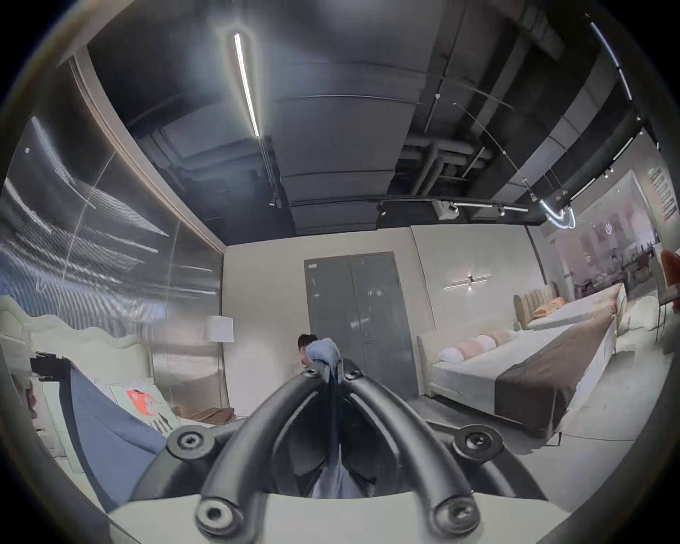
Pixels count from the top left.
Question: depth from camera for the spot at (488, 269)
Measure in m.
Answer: 3.23 m.

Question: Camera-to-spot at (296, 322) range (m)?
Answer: Estimated at 2.80 m.

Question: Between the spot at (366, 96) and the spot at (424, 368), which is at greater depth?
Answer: My answer is the spot at (424, 368).

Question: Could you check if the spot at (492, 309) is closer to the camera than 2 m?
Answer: No.

